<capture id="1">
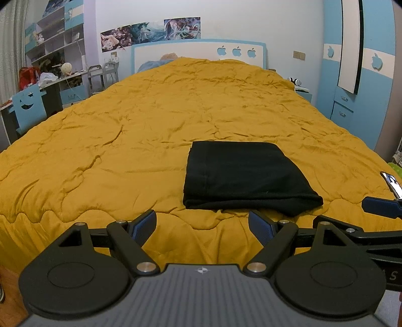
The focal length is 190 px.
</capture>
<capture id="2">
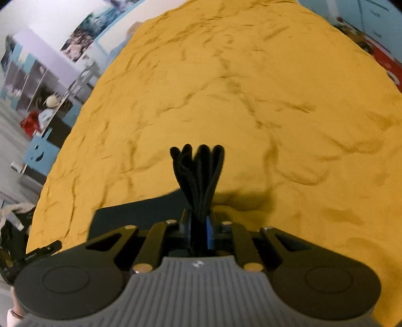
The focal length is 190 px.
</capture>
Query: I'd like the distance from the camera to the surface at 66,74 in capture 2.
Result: ~1615 mm
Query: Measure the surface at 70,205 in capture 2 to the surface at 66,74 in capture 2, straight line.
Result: ~1957 mm
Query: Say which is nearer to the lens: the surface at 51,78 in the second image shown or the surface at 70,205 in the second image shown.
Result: The surface at 70,205 in the second image shown
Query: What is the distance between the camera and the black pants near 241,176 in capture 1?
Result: ~327 mm
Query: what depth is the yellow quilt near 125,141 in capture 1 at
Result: ~565 mm
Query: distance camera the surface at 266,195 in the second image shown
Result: ~248 mm
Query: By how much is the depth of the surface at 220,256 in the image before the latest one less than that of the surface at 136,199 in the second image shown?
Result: 169 mm
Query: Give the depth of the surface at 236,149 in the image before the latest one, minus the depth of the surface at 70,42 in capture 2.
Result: -966 mm
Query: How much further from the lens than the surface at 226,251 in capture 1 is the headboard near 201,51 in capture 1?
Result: ~1667 mm
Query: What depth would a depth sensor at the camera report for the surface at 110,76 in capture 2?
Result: ~1112 mm
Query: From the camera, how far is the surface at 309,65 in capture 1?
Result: ~1916 mm
